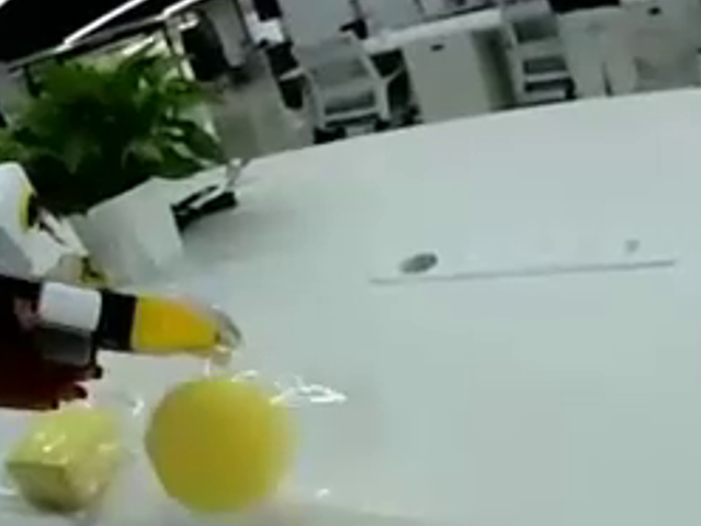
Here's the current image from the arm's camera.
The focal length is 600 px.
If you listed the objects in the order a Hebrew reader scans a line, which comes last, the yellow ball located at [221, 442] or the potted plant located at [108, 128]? The potted plant.
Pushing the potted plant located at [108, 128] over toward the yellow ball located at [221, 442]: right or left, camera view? Right.
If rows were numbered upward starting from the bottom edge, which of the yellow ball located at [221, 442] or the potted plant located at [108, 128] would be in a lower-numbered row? The yellow ball.
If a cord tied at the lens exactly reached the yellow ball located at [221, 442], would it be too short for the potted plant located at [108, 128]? Yes.
